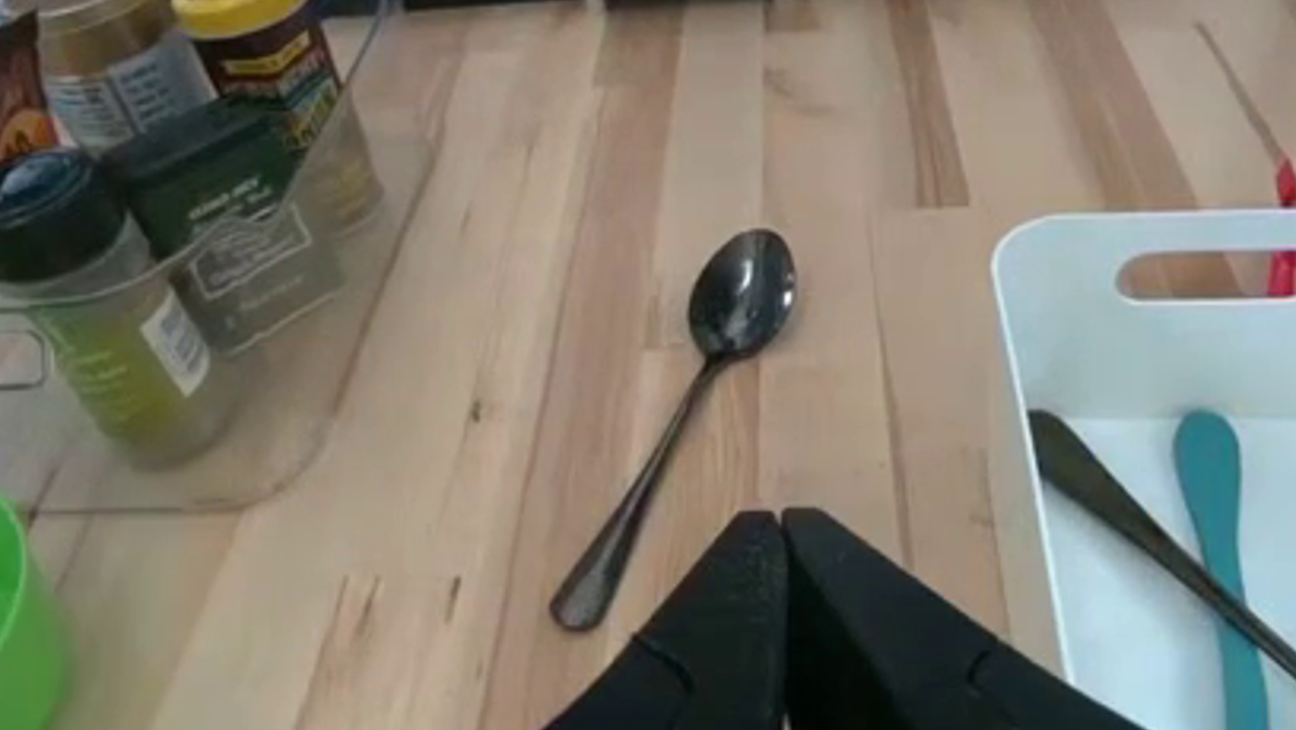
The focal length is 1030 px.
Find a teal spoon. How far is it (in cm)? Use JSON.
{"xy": [1208, 449], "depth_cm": 32.5}
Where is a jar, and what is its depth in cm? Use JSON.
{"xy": [36, 217], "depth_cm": 30.1}
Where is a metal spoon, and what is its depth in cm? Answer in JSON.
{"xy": [741, 296], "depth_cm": 38.0}
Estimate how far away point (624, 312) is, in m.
0.407
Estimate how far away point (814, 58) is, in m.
0.532
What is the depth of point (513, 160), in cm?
49.1
